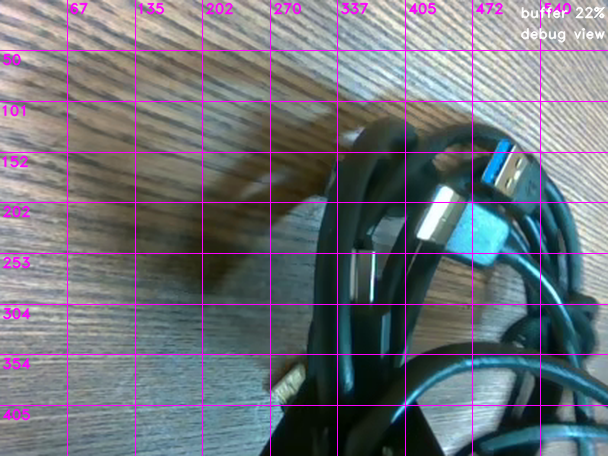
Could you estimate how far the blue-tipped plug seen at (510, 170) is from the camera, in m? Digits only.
0.127
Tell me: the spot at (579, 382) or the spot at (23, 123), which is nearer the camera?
spot at (23, 123)
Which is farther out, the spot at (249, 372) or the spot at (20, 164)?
spot at (249, 372)
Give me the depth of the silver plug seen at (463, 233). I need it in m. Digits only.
0.105
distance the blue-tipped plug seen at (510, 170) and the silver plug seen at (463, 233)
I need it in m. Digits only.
0.035
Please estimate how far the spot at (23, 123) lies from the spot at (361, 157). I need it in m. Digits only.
0.060
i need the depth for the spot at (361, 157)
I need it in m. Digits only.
0.097
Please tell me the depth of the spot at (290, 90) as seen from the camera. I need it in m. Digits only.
0.107
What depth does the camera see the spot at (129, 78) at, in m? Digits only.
0.089
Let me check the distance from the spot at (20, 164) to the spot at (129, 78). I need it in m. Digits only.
0.023
